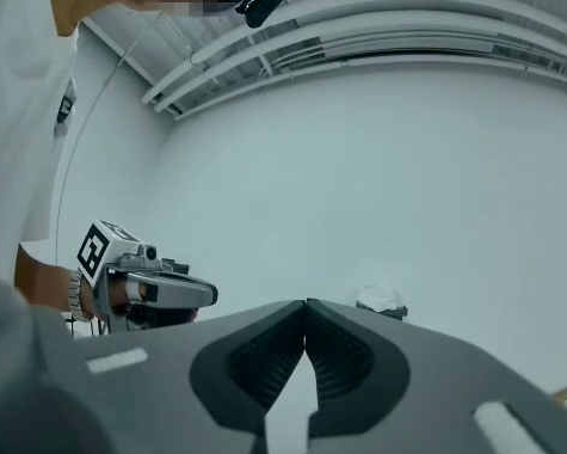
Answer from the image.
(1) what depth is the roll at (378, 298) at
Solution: Somewhere near 53.5 cm.
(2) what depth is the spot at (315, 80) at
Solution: Somewhere near 110.5 cm.
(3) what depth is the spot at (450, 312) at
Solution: Somewhere near 46.6 cm.
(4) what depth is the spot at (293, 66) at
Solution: Somewhere near 115.7 cm.
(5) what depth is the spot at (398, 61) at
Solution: Somewhere near 76.3 cm.
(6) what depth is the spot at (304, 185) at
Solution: Somewhere near 88.8 cm.
